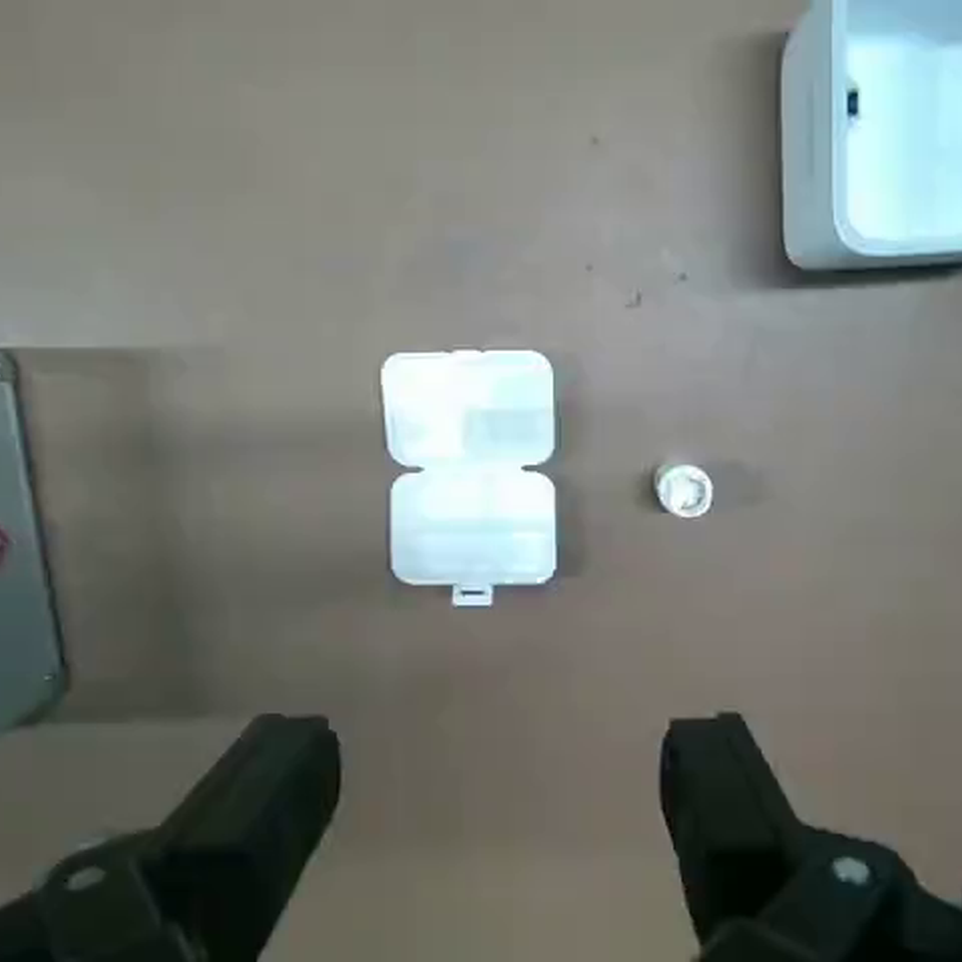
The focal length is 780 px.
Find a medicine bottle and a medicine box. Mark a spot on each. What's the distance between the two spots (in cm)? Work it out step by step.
Medicine bottle: at (684, 492), depth ≈ 48.6 cm
Medicine box: at (469, 471), depth ≈ 51.5 cm
Gap across the image ≈ 13.8 cm
Depth gap = 51.5 − 48.6 = 2.9 cm
Distance = √(gap across the image² + depth gap²) = √(13.8² + 2.9²) = 14.1 cm
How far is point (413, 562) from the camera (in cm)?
52.0
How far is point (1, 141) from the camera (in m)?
0.50
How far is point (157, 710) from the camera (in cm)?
56.7
